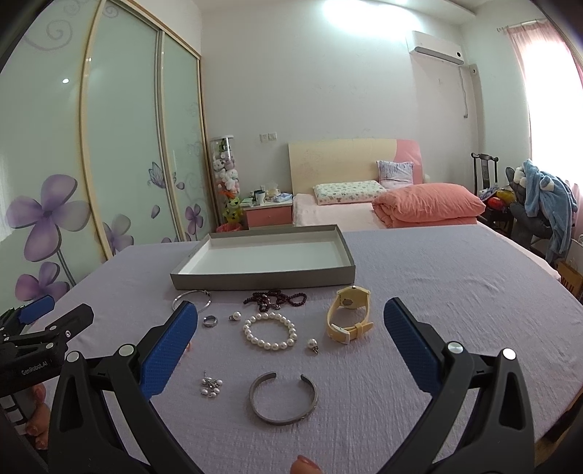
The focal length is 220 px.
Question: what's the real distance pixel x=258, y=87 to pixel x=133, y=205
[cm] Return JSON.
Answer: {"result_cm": 171}

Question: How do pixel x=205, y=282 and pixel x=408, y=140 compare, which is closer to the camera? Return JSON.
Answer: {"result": "pixel x=205, y=282"}

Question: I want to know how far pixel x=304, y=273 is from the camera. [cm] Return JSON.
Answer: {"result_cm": 34}

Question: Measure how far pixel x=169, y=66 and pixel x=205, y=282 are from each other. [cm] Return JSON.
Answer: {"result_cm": 193}

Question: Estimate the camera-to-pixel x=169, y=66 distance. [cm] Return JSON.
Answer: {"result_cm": 125}

